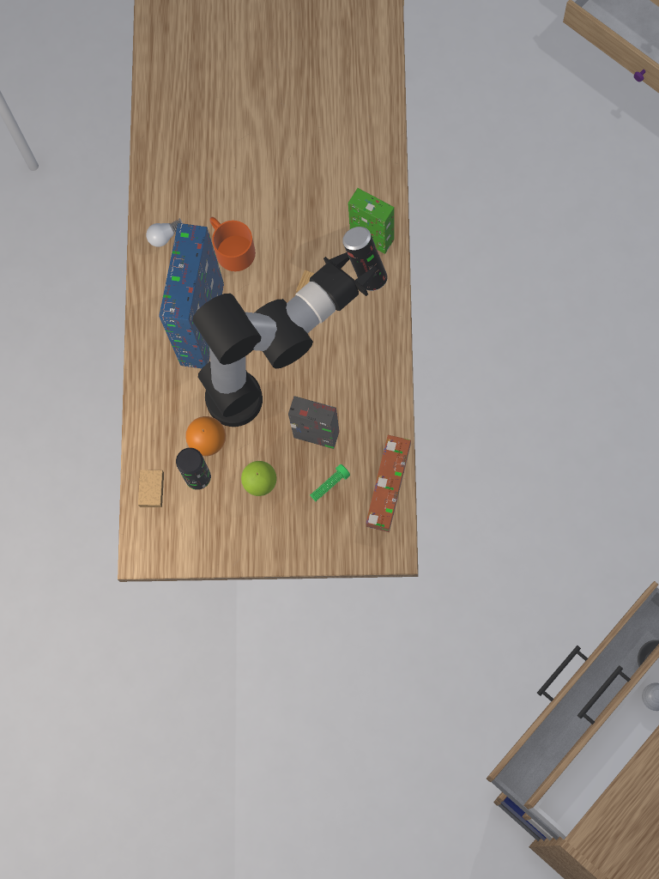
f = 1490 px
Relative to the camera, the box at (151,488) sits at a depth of 2.96 meters.
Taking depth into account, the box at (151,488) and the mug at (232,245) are 0.55 meters apart.
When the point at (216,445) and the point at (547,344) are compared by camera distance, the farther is the point at (547,344).
